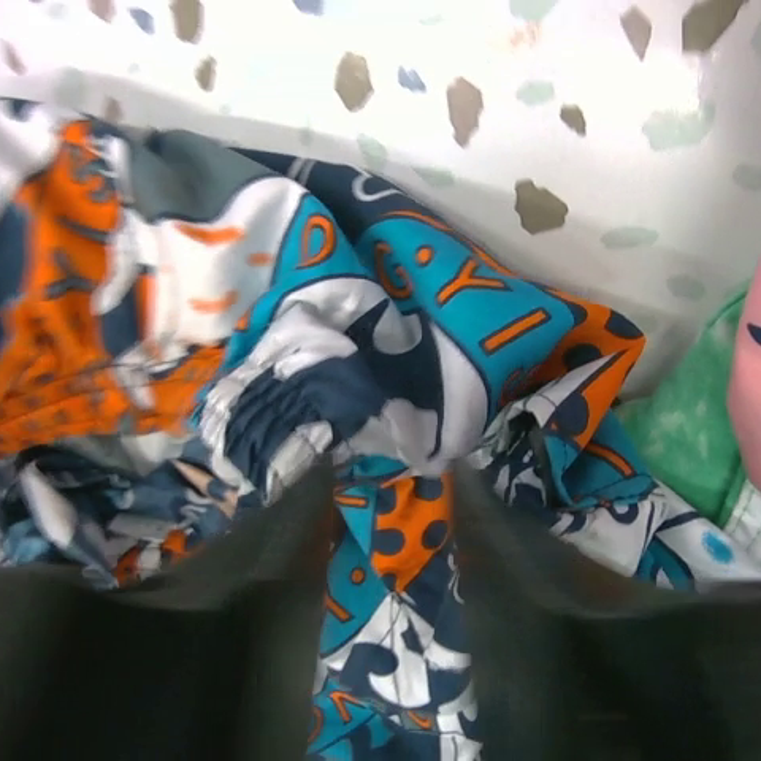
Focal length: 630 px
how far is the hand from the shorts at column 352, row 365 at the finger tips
3.1 cm
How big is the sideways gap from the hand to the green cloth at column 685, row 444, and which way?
right 8.8 cm
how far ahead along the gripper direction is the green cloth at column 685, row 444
2.5 cm
